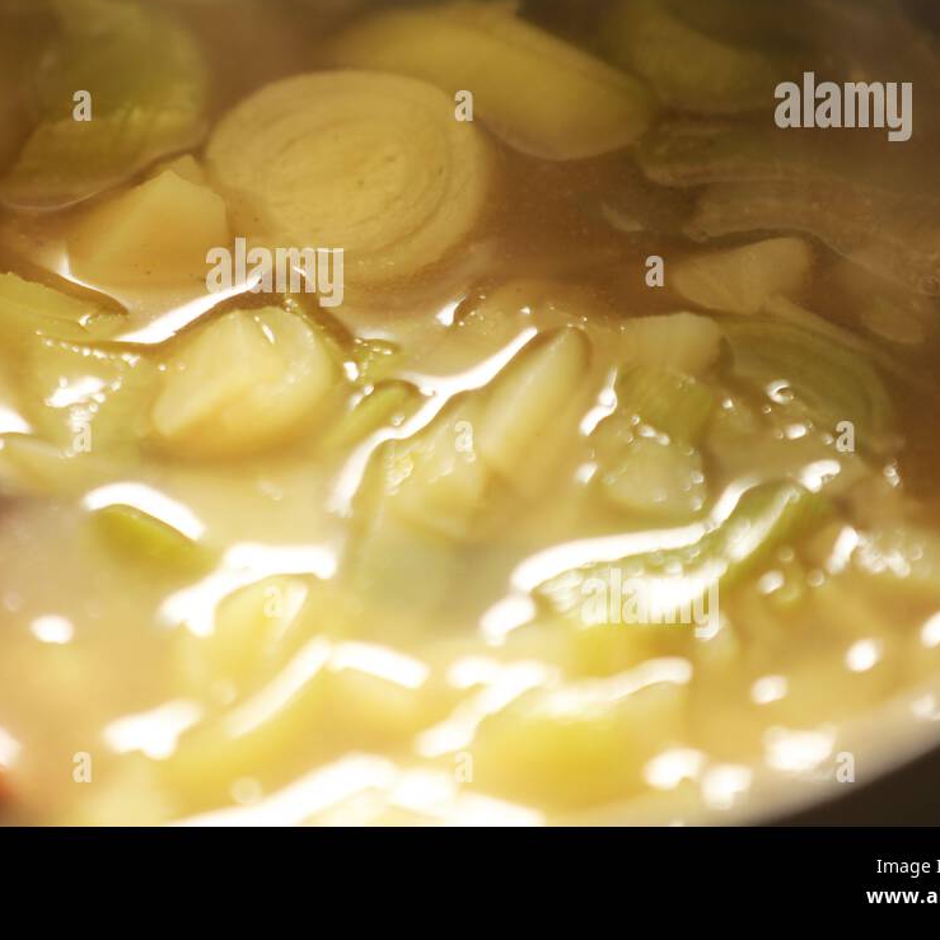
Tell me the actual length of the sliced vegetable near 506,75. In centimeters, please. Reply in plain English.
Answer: The longest side of the sliced vegetable near 506,75 is approximately 3.2 centimeters.
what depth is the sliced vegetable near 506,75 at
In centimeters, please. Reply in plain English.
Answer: The camera sees the sliced vegetable near 506,75 at a depth of 27.1 centimeters.
